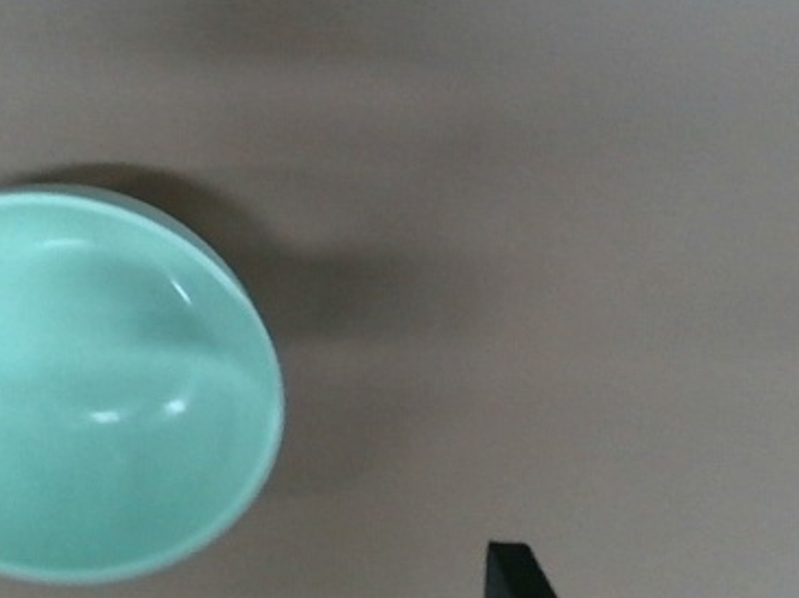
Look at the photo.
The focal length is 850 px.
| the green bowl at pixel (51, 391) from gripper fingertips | 6in |
